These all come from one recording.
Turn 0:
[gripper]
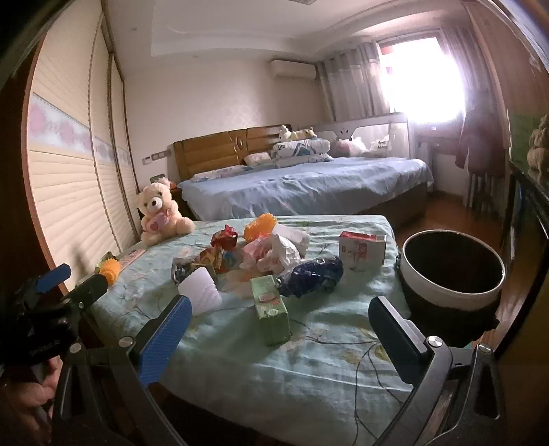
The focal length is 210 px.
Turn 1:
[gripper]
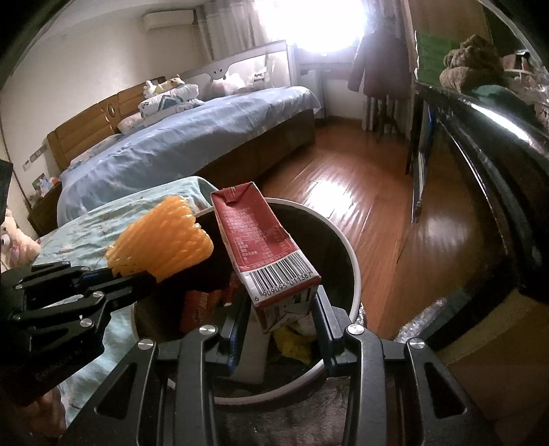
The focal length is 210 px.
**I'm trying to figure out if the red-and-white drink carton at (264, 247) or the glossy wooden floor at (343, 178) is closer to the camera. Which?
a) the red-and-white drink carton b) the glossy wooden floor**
a

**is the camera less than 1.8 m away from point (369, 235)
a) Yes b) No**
a

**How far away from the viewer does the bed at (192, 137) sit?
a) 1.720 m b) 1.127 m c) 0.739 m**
c

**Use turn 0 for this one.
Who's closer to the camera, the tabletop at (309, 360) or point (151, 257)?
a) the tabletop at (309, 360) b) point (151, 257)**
a

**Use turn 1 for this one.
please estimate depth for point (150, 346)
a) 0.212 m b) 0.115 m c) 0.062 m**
c

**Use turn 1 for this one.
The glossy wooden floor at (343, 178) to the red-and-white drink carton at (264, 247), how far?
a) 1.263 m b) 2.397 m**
a

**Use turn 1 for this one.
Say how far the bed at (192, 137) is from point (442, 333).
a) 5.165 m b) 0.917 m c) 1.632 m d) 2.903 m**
b

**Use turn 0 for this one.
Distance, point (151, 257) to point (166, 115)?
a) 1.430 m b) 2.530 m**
b

